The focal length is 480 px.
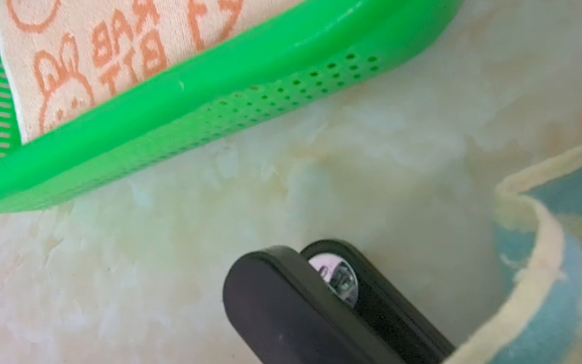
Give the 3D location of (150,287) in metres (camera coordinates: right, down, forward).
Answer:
(-0.080, 0.056, 0.266)

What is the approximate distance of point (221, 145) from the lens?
25.6 cm

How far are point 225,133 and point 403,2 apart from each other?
0.470 ft

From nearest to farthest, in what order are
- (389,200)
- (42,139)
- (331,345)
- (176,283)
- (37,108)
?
(331,345) < (42,139) < (389,200) < (176,283) < (37,108)

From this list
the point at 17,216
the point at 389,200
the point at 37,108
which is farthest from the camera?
the point at 17,216

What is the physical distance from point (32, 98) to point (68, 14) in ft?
0.171

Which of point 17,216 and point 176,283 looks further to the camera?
point 17,216

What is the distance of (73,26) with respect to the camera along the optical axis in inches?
10.87

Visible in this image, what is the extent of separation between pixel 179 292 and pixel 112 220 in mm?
72

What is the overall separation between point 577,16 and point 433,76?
51 mm

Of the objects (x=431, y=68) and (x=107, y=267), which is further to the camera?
(x=107, y=267)

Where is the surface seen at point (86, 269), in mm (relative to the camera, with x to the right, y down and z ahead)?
(-130, 52, 299)

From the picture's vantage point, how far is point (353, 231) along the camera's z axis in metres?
0.207

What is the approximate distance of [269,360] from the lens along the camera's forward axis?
0.485 ft

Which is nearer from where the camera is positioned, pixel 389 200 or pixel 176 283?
pixel 389 200

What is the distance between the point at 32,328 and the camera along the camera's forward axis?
0.320 m

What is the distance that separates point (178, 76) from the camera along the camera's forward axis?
5.41 inches

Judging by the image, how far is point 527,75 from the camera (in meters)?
0.181

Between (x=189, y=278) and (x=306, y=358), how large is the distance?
0.125 m

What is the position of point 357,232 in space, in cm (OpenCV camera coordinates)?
(2.7, 2.1, 20.6)

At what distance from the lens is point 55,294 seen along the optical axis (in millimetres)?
312

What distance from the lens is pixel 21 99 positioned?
0.960 ft

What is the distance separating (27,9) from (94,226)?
0.126m
